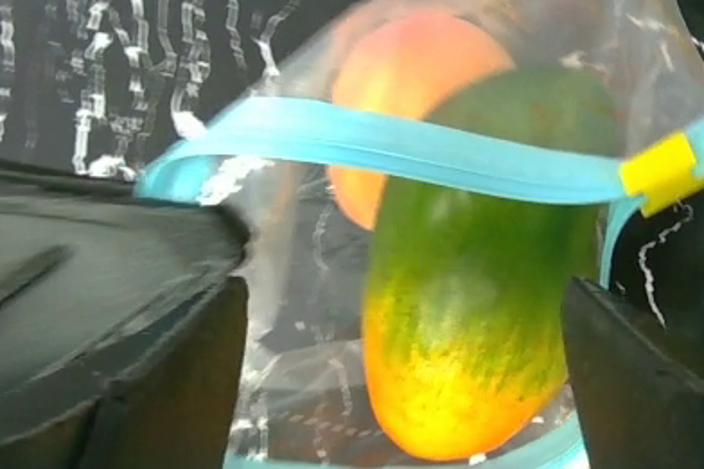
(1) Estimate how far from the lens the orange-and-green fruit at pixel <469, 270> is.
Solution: approximately 17.2 cm
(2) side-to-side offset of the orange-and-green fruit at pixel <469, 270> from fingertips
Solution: 1.6 cm right
